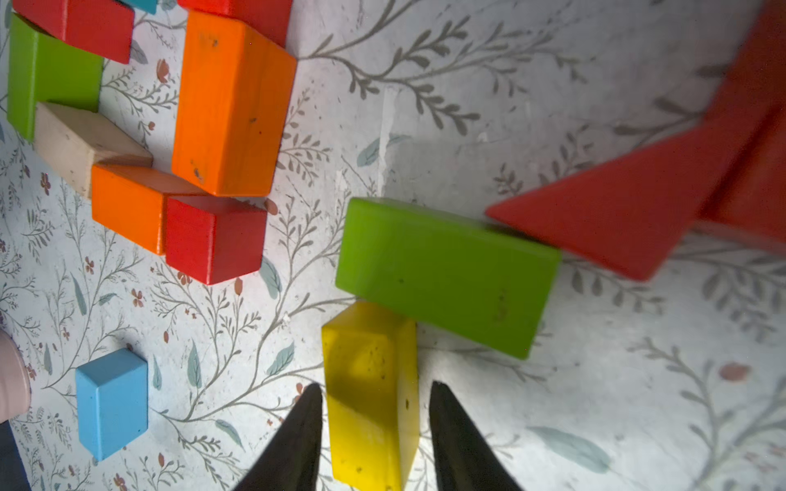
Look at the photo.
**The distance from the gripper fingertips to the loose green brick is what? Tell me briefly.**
About 4.8 cm.

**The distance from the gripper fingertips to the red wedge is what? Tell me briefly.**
About 8.3 cm.

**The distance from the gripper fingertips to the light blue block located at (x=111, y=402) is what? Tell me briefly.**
About 20.8 cm.

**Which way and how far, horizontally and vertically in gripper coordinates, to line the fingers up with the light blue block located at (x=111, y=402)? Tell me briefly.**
You'd move 18.1 cm to the left and 8.5 cm down.

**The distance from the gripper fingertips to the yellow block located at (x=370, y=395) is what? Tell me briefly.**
About 0.6 cm.

